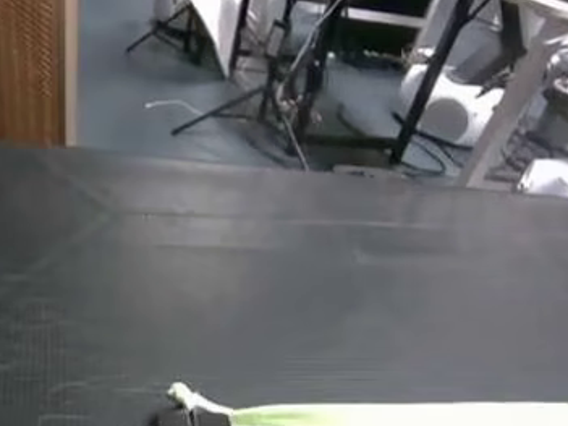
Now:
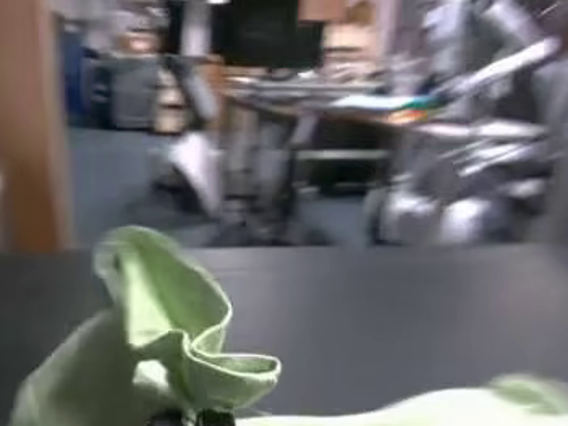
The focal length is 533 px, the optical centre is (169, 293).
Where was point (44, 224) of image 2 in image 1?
[39, 71]
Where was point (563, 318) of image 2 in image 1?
out of view
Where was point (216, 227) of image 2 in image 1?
[224, 88]
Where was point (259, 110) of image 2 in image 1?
out of view
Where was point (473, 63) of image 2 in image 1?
out of view
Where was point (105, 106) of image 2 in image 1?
out of view
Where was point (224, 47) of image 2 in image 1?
out of view
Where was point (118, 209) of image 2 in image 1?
[115, 50]
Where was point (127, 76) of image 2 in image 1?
out of view
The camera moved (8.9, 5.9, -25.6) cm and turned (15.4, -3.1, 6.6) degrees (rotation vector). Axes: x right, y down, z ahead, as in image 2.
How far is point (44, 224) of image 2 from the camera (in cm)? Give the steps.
Same point in image 1: (39, 71)
Lens distortion: small
Without the rotation = (39, 71) rotated by (-15.4, 3.1, -6.6) degrees = (62, 240)
Disparity in x = 62 - 44 = 18 px
Pixels from centre = 62 - 169 = -107 px
Depth = (focal length * move right - pixels from centre * move ahead) / disparity = (533 * 8.9 - (-107) * (-25.6)) / 18 = (4743.7 - 2739.2) / 18 = 2004.5 / 18 = 111.4 cm
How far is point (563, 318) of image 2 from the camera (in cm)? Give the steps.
Same point in image 1: out of view, so can't triangulate
Estimated depth: about 52.7 cm
